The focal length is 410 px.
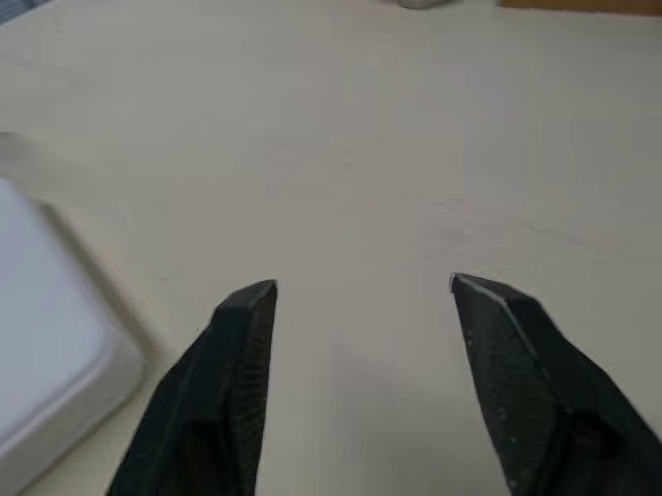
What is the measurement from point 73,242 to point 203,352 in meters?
0.226

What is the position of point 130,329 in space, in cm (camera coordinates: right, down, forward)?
(-9.6, 4.0, 19.8)

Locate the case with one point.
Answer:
(48, 350)

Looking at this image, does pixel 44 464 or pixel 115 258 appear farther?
pixel 115 258

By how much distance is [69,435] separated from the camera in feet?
0.538

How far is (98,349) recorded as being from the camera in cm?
18.0

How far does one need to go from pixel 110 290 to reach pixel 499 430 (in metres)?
0.203

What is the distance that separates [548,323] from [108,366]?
0.170m

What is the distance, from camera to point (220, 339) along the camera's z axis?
0.069 meters

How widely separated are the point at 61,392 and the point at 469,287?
169 mm

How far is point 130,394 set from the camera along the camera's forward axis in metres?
0.175

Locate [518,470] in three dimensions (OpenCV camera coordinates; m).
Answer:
(0.033, 0.038, 0.069)

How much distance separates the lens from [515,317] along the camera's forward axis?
0.234 feet

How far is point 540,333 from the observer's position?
0.068 metres

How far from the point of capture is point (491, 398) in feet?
0.256

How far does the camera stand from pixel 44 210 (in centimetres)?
27.5

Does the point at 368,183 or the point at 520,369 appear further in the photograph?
the point at 368,183

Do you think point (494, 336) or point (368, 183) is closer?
point (494, 336)
